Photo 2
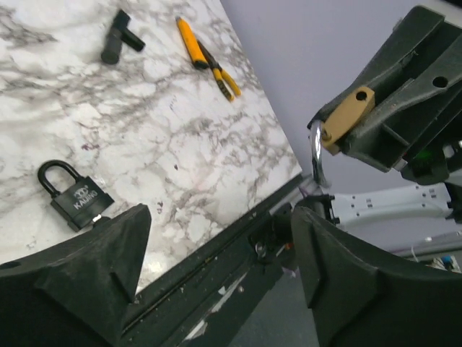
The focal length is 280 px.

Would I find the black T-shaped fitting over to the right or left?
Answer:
Left
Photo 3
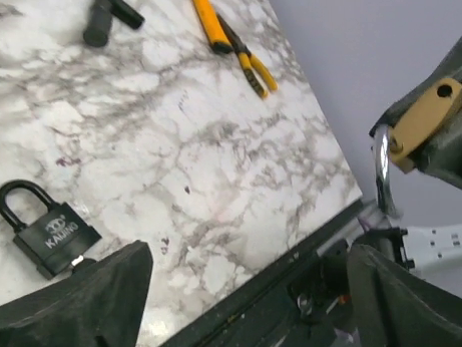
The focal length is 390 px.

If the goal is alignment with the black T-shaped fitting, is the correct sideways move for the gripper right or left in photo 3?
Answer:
Left
